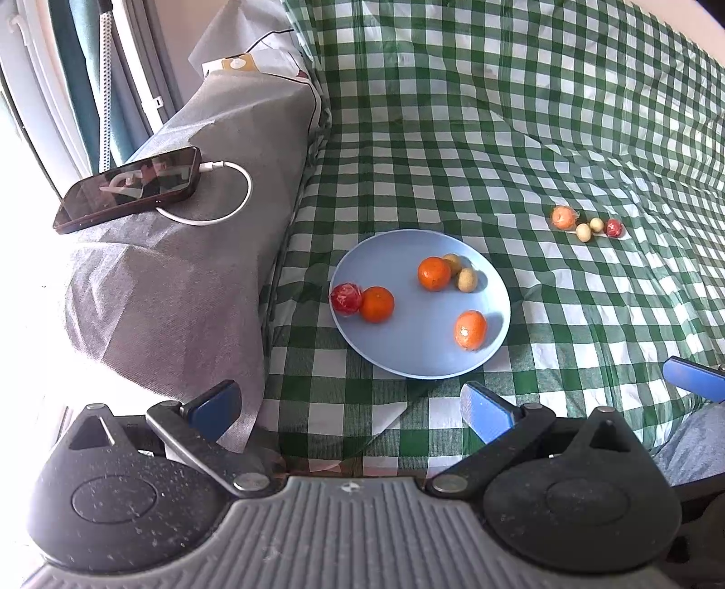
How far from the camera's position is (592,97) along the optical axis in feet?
1.63

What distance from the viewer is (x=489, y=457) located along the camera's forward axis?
0.223 feet

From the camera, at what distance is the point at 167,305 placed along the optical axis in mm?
218

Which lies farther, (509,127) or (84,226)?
(509,127)

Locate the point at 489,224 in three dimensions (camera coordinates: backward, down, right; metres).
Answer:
(-0.452, -0.111, 0.197)

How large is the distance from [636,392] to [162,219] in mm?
530

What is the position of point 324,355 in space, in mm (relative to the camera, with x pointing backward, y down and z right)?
(-335, 54, -29)

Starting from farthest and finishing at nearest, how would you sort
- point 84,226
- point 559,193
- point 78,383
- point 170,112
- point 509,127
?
point 170,112
point 509,127
point 559,193
point 84,226
point 78,383

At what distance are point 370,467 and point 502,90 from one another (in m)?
0.70

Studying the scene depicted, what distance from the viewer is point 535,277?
39.2cm

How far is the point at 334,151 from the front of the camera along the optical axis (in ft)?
1.86

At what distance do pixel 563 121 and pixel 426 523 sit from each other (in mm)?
797

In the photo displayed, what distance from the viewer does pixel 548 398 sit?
0.30 metres

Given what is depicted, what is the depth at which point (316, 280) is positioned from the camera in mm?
388

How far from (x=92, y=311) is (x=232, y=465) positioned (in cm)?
20.2

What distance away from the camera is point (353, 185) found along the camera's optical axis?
19.68 inches

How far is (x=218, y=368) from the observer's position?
24.3cm

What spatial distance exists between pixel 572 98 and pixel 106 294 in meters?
0.84

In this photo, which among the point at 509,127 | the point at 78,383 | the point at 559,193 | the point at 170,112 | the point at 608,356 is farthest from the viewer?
the point at 170,112

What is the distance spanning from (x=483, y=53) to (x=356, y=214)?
44.7cm

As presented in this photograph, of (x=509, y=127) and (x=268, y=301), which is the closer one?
(x=268, y=301)

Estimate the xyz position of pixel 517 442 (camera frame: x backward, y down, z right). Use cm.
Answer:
(-7.3, 3.6, 4.1)
